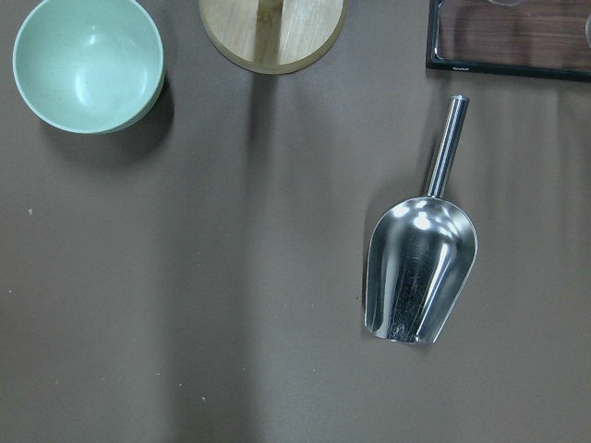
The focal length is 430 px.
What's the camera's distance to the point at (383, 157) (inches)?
17.1 inches
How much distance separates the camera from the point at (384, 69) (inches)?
17.3 inches
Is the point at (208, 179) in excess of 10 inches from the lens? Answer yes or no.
yes
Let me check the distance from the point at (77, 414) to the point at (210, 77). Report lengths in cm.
36.3 centimetres
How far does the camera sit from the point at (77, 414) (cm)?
42.2 centimetres
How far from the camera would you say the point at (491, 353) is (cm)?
42.8 centimetres
